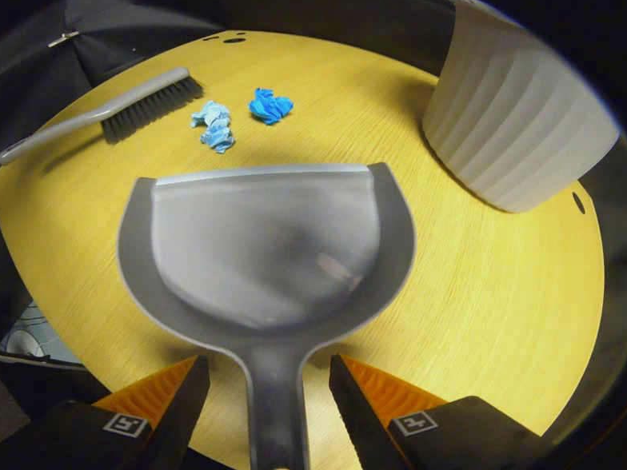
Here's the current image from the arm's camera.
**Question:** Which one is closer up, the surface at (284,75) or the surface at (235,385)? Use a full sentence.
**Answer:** In the comparison between the surface at (284,75) and the surface at (235,385), the closer to the camera is the surface at (235,385).

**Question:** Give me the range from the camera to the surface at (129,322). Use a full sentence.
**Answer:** The depth of the surface at (129,322) is 14.8 cm.

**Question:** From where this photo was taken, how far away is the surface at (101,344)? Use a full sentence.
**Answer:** The range from the camera to the surface at (101,344) is 13.4 cm.

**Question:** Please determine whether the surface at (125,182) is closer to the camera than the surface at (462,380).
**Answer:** no

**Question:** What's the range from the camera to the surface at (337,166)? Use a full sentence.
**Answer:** Looking through the camera, the surface at (337,166) is about 20.5 cm away.

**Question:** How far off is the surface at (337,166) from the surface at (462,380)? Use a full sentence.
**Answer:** A straight line from the surface at (462,380) to the surface at (337,166) would be 23.3 cm long.

